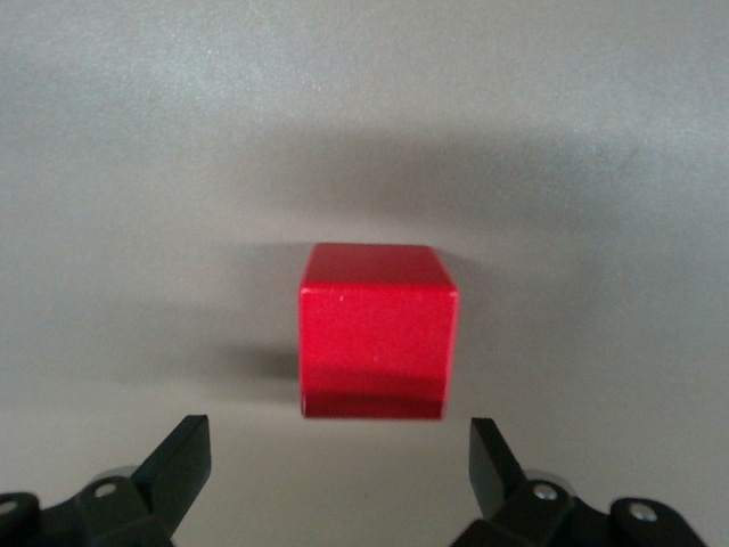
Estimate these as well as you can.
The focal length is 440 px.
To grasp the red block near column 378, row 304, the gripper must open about 1.9 inches.
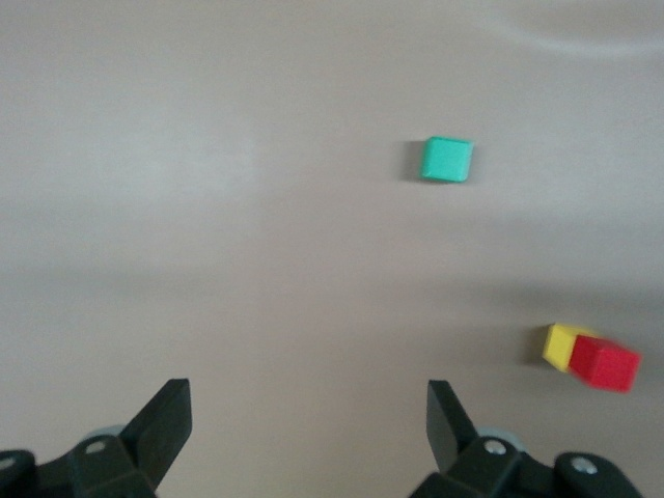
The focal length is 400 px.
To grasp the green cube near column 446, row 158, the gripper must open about 2.2 inches.
